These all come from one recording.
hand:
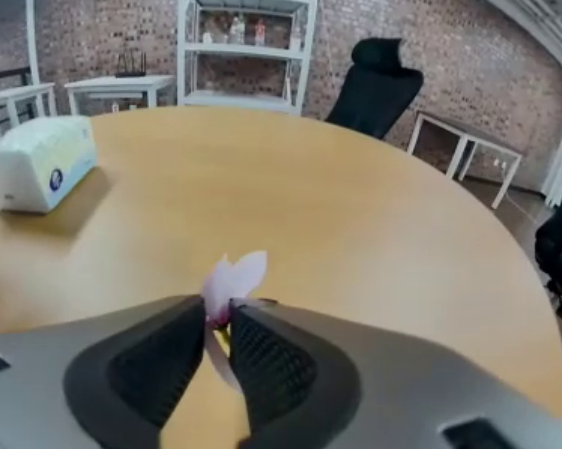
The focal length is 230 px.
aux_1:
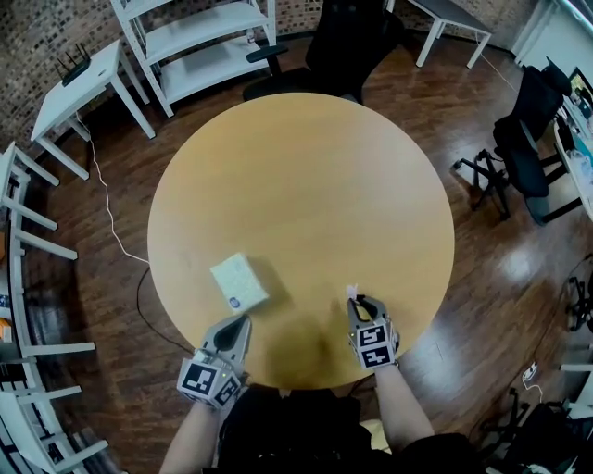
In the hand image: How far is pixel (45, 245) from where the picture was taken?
~5.8 inches

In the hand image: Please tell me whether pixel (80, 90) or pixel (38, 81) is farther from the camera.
pixel (38, 81)

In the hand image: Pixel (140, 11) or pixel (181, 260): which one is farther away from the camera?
pixel (140, 11)

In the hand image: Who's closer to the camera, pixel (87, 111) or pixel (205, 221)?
pixel (205, 221)

